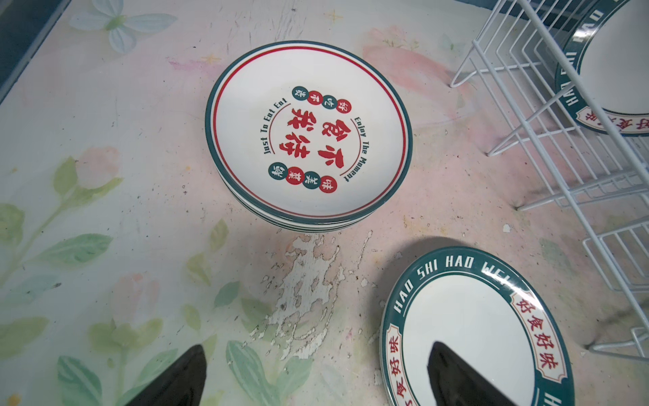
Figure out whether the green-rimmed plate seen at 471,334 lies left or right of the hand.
Right
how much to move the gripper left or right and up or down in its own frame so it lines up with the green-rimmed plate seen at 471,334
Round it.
Right: 16 cm, then down: 11 cm
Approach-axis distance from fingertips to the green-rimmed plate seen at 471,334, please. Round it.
~9 cm
